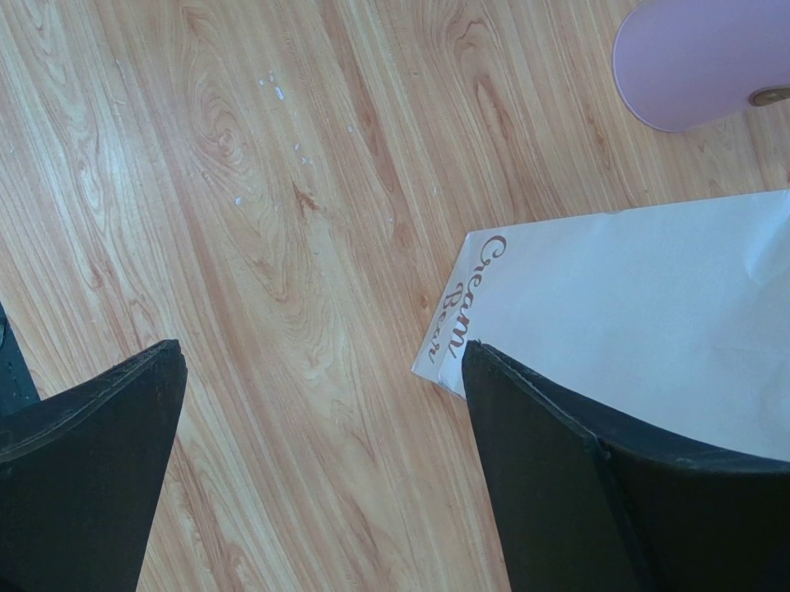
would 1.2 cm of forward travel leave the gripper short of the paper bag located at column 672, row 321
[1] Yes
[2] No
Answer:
[1] Yes
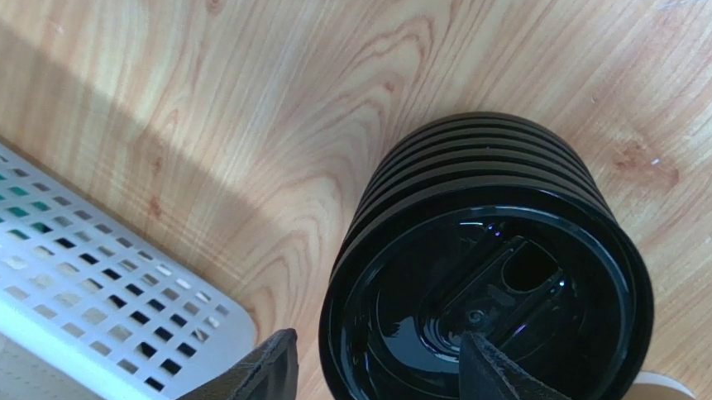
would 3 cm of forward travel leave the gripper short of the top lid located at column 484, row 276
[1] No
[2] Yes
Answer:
[1] No
